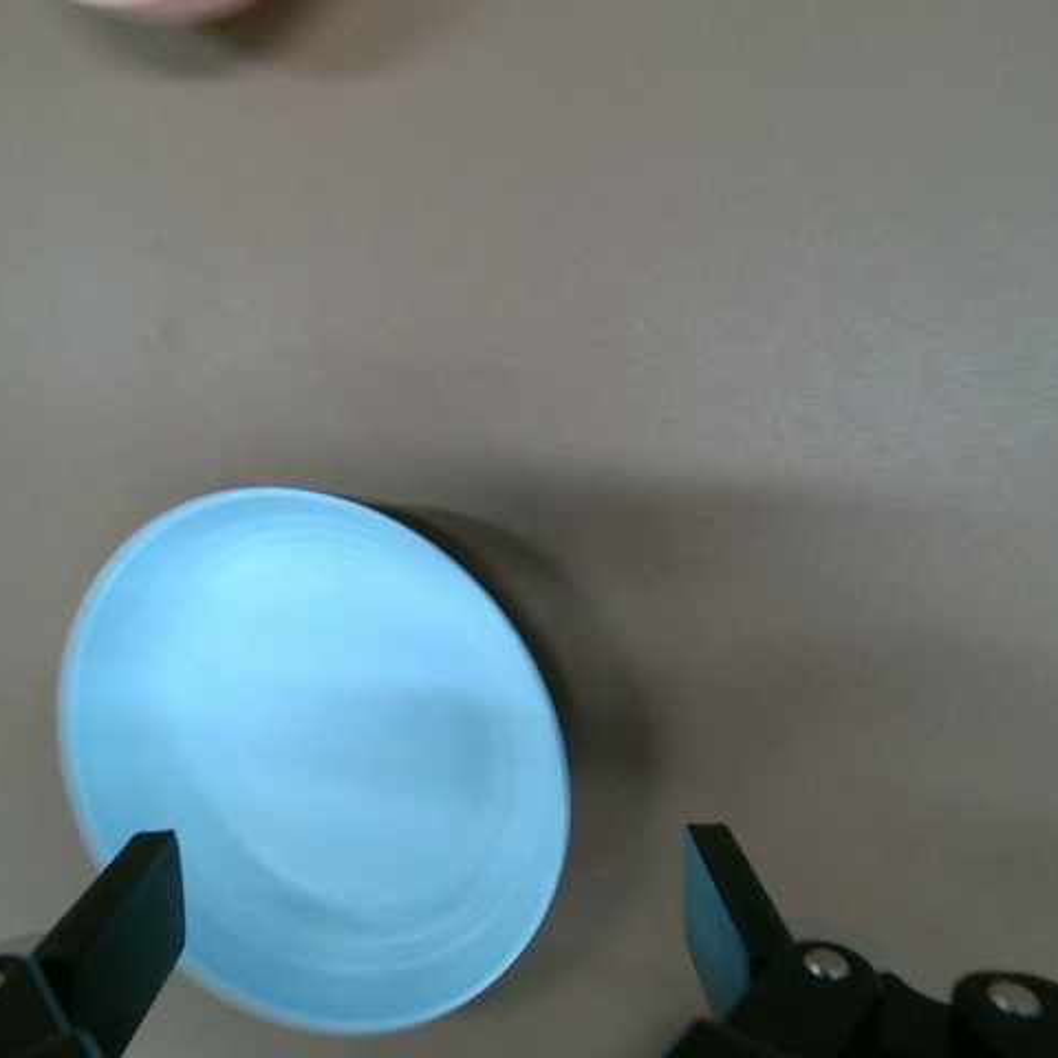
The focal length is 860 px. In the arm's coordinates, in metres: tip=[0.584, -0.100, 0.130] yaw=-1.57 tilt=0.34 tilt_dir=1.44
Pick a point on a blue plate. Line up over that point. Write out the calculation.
Blue plate: at (314, 757)
Where the gripper would land: (585, 679)
Error right in the image ≈ -0.104 m
Error up in the image ≈ -0.035 m
Image right, in the arm's axes = (cos(yaw), sin(yaw)) = (cos(-1.57), sin(-1.57)) = (0.001, -1.000)
Image up, in the arm's axes = (-sin(yaw), cos(yaw)) = (1.000, 0.001)
Move = error right · image right + error up · image up = -0.104 · (0.001, -1.000) + (-0.035) · (1.000, 0.001) = (-0.035, 0.104) m
Goal = tip + move = (0.584, -0.100) + (-0.035, 0.104) = (0.549, 0.004) m
Length of the move = √((-0.035)² + 0.104²) = 0.110 m
Lined up before moving (within 0.02 m)? 0.110 ≥ 0.02, so no
